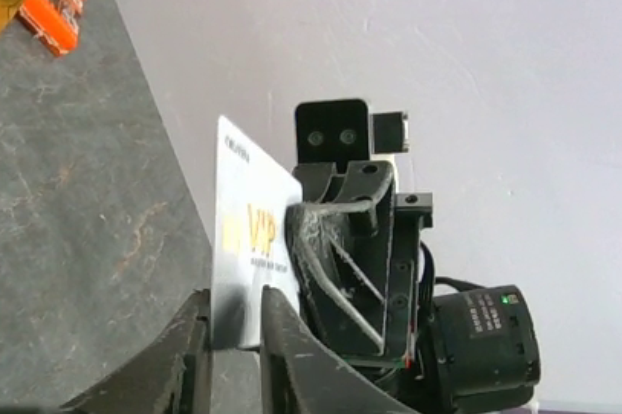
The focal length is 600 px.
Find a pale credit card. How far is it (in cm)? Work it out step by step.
Position in the image: (255, 188)
Endpoints: (252, 345), (260, 148)
Apparent size = sqrt((260 - 252)^2 + (345 - 148)^2) = 197 px
Physical size ≈ 5.2 cm
Depth = focal length * physical size / apparent size = 600 * 5.2 / 197 = 15.8 cm
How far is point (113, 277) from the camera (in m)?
0.55
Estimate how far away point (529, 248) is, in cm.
71.9
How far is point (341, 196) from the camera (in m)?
0.27
